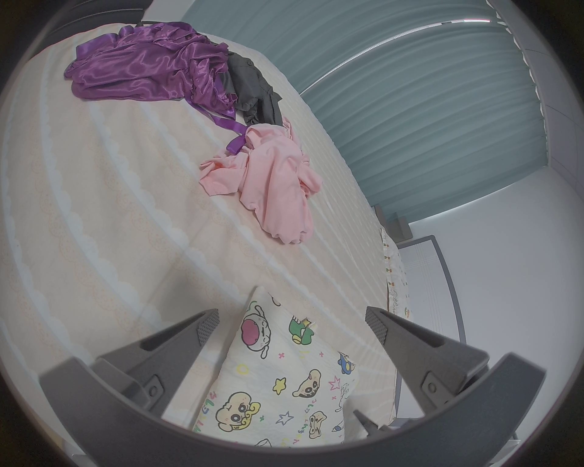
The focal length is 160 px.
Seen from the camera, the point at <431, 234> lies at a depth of 1.208 m.
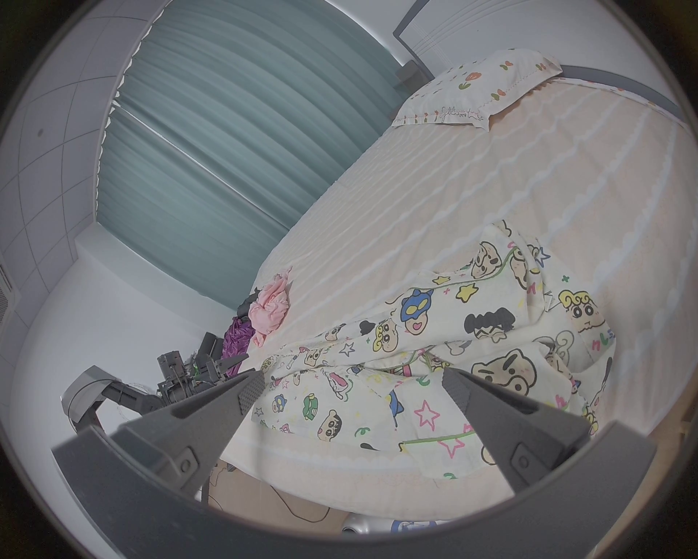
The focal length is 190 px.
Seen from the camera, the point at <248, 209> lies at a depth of 1.558 m.
